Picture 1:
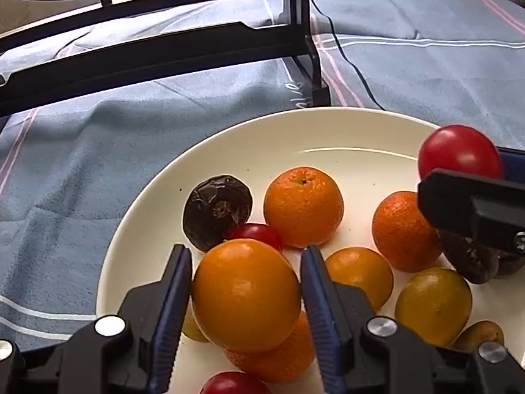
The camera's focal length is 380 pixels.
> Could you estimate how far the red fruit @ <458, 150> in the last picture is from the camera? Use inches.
3.9 in.
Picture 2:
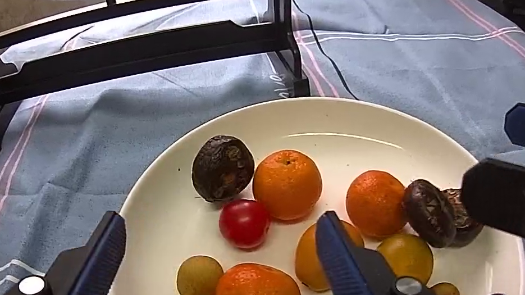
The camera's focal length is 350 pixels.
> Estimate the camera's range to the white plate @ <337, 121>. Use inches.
10.5 in.
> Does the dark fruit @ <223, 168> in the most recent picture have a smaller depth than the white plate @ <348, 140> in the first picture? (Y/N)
Y.
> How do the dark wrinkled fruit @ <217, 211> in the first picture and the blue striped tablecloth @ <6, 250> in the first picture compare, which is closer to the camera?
The dark wrinkled fruit.
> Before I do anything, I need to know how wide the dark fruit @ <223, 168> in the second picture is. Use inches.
1.5 in.
